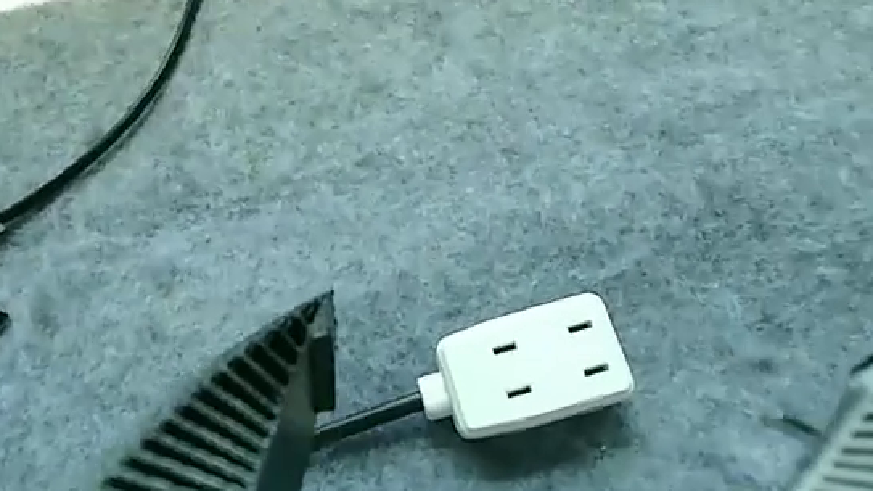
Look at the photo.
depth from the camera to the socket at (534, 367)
around 7.9 inches

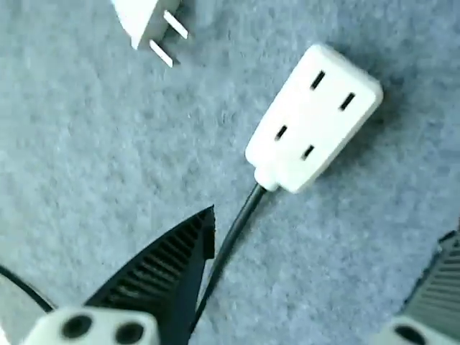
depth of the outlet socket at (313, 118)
around 4.5 inches

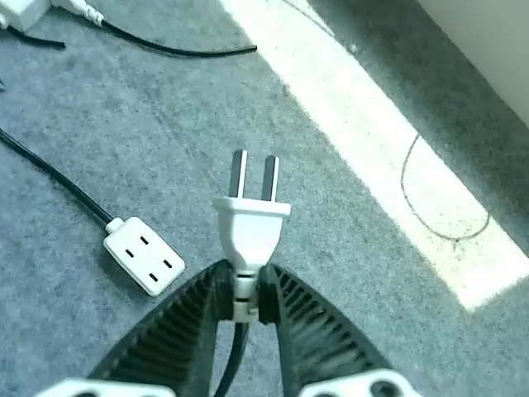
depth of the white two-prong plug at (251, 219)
around 5.0 inches

